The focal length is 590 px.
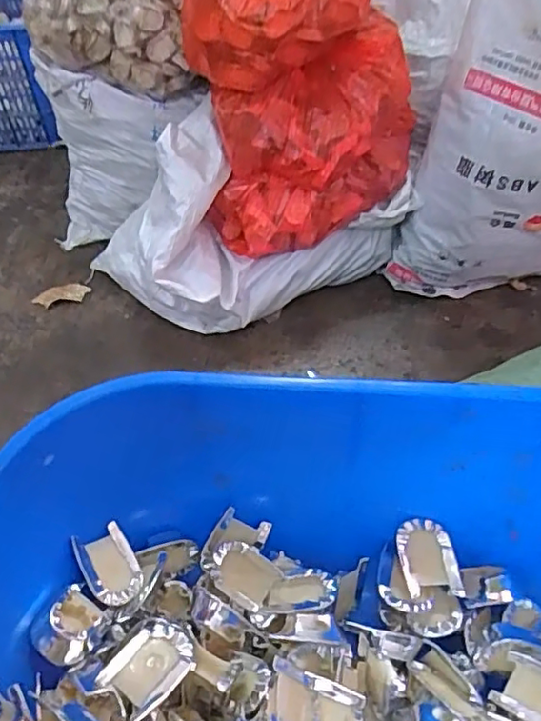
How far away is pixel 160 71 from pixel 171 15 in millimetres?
89

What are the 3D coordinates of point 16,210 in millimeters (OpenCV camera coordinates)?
(-617, -358, 1410)

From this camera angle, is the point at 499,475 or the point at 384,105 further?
the point at 384,105

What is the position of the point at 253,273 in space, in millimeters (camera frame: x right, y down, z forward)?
(-36, -163, 1152)

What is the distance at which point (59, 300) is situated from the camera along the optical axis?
124.7 centimetres

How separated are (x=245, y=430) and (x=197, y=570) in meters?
0.122

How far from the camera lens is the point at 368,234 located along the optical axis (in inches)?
46.70

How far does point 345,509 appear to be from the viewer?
432mm

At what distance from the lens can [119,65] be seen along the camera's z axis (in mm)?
1096

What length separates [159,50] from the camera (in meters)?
1.061

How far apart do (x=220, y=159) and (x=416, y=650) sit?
0.899 m

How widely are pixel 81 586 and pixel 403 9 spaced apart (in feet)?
4.388

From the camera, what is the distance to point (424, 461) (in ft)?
1.350

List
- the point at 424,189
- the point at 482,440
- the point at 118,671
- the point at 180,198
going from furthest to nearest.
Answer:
the point at 424,189
the point at 180,198
the point at 482,440
the point at 118,671

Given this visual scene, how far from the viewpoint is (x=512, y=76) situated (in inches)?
39.82

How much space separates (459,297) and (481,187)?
0.249m

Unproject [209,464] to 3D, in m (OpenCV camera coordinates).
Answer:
(-0.045, 0.076, 0.418)

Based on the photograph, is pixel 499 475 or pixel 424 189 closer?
pixel 499 475

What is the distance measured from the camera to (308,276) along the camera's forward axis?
1.183 meters

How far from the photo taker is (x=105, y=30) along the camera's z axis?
3.416 feet

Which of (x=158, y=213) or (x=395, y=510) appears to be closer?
(x=395, y=510)

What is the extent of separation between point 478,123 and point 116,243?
2.380ft

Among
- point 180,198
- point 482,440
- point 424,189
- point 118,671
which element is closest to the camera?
point 118,671
